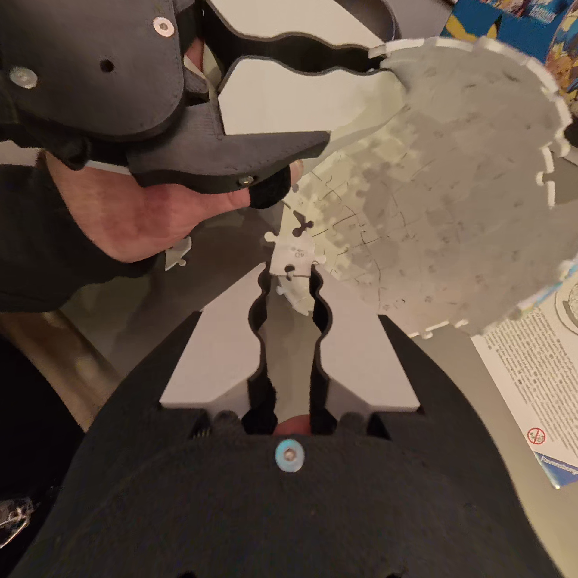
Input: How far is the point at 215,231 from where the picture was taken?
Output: 19.9cm.
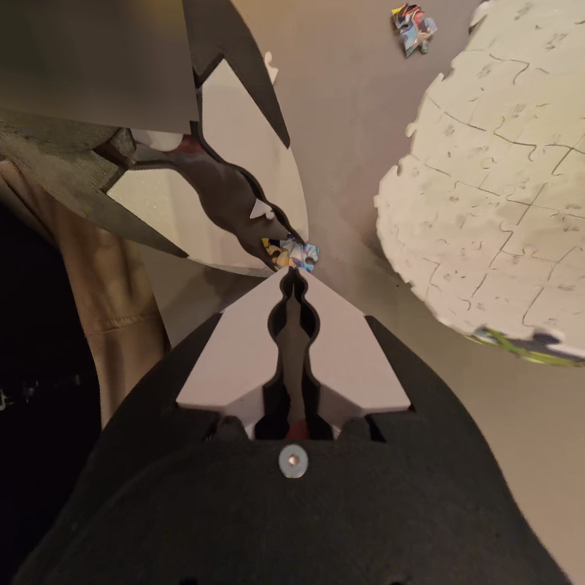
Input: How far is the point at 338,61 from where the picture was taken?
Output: 18.5cm.
